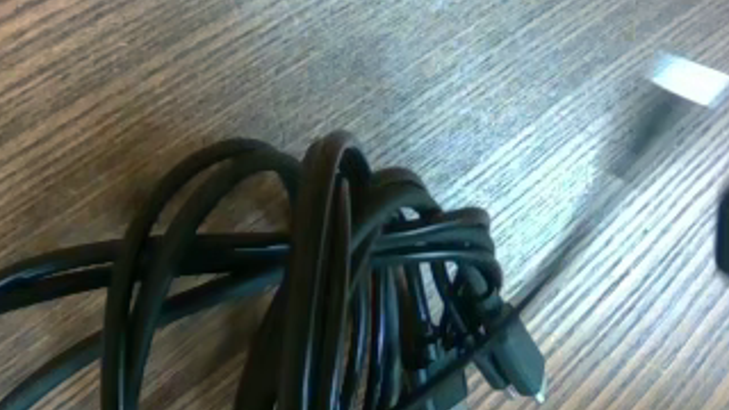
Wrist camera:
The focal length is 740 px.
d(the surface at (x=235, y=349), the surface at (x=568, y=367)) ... 4.5 in.
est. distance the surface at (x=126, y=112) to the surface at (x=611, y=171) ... 5.9 in.
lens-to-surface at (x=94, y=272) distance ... 5.4 in.
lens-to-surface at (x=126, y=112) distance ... 5.5 in.
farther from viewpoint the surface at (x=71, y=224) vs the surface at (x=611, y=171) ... The surface at (x=611, y=171).
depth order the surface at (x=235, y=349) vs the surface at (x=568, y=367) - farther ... The surface at (x=568, y=367).
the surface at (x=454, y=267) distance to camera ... 6.2 in.
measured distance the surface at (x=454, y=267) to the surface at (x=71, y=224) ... 3.0 in.
